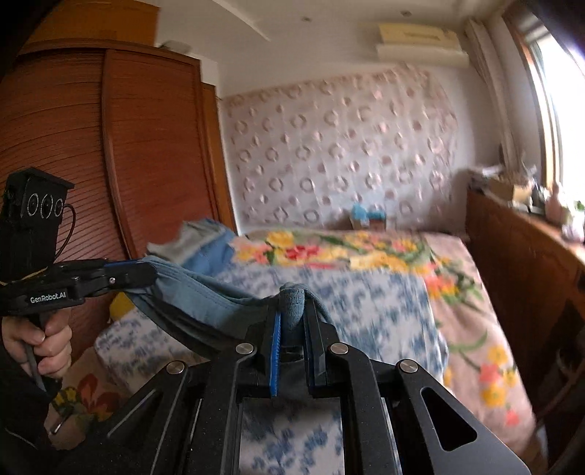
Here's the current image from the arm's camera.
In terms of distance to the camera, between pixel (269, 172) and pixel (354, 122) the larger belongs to pixel (269, 172).
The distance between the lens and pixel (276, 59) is 1.77 metres.
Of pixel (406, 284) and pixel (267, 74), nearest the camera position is pixel (406, 284).
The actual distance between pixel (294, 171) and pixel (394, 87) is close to 1.33 metres.
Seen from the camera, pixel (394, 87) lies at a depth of 1.55 metres.
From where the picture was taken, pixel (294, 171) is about 2.20 metres away.
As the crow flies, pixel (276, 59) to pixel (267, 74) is 0.21 metres.
